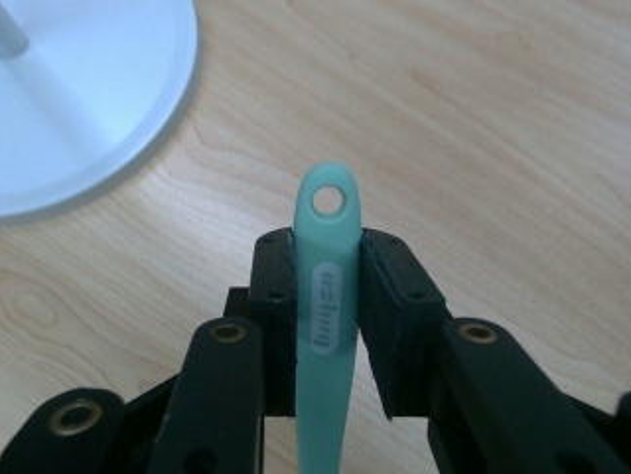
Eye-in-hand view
Input: Estimate depth: the spatula located at (326, 316). (Unit: millimeters) Just the number.
Output: 109
Input: Quick one: depth of the spot at pixel (346, 30) (millimeters)? Just the number.
Output: 258
Input: Depth to the spot at pixel (115, 60), please. (Unit: millimeters) Just the number.
Output: 230
Input: need distance the spatula located at (326, 316) to the spot at pixel (152, 109)
(Unit: millimeters) Just the number.
Output: 171
Input: Give me the depth of the spot at pixel (66, 267). (Unit: millimeters) Just the number.
Output: 207
